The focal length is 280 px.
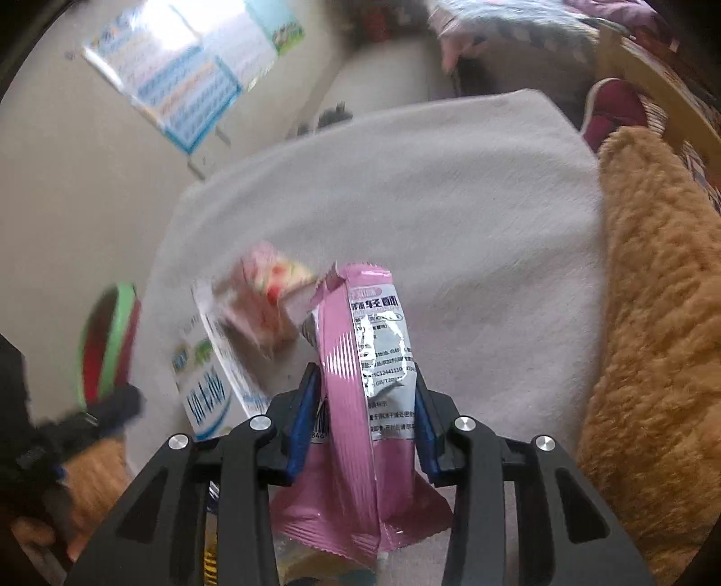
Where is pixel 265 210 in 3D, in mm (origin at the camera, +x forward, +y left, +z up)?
(260, 97, 96)

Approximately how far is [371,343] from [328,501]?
61 millimetres

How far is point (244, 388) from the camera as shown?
14.9cm

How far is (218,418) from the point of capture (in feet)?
0.463

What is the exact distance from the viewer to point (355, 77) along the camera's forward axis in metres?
1.261

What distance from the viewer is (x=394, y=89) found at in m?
1.067

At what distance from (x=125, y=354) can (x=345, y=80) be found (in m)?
1.776

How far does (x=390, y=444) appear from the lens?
0.281 feet

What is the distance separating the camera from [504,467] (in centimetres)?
6.3

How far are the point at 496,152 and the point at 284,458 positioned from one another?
256 mm

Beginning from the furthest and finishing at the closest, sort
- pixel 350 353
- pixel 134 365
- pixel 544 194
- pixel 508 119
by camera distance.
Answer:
pixel 134 365, pixel 508 119, pixel 544 194, pixel 350 353

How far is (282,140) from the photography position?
101.0 centimetres

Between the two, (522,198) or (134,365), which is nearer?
(522,198)

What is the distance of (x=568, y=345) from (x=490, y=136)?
19.4cm

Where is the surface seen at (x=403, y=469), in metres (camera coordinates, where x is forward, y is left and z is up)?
(0.083, -0.015, -0.057)

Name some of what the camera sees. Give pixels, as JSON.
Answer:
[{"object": "tan fleece blanket", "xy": [653, 315]}]

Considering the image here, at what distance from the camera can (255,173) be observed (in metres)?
0.297

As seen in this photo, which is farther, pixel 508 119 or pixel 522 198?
pixel 508 119
